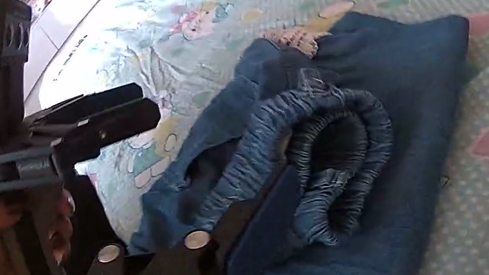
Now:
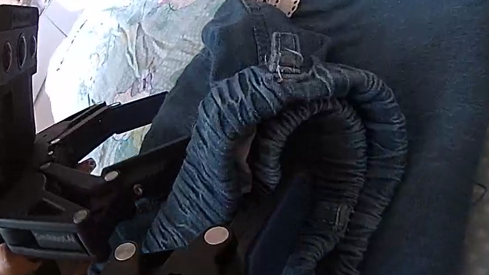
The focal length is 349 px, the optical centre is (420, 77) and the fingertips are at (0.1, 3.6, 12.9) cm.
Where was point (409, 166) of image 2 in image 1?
[393, 157]
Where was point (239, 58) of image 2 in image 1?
[276, 86]
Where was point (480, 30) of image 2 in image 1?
[448, 75]
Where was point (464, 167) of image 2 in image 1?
[433, 162]
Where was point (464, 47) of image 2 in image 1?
[436, 86]
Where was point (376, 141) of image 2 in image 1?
[372, 139]
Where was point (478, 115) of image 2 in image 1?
[444, 129]
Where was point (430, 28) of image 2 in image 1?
[412, 72]
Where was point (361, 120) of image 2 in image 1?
[363, 124]
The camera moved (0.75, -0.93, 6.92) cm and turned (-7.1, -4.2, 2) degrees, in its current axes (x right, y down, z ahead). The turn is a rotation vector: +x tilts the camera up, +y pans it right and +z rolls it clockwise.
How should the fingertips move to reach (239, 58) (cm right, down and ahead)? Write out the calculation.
In image 1: (276, 86)
Lens distortion: too large to triangulate
Estimated depth ≈ 12.3 cm
Right of the camera ≈ -7.0 cm
Down from the camera ≈ -0.7 cm
From the fingertips = (right, down, depth) - fingertips = (-7.0, -0.7, 12.3) - (0.1, 3.6, 12.9) = (-7.1, -4.3, -0.6) cm
Is that point where the fingertips would close? no
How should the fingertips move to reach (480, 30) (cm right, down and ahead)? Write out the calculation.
In image 1: (448, 75)
Lens distortion: small
Corrected for the turn = (448, 75) rotated by (7.1, 4.2, -2) degrees = (473, 30)
Parallax in x = 473 - 480 = -7 px, too small to triangulate
Estimated depth ≈ 13.8 cm
Right of the camera = (x - centre x) × depth / focal length = (480 - 420) × 13.8 / 349 = 2.4 cm
Down from the camera = (y - centre y) × depth / focal length = (30 - 77) × 13.8 / 349 = -1.9 cm
From the fingertips = (right, down, depth) - fingertips = (2.4, -1.9, 13.8) - (0.1, 3.6, 12.9) = (2.3, -5.5, 0.9) cm
Is that point where the fingertips would close? no
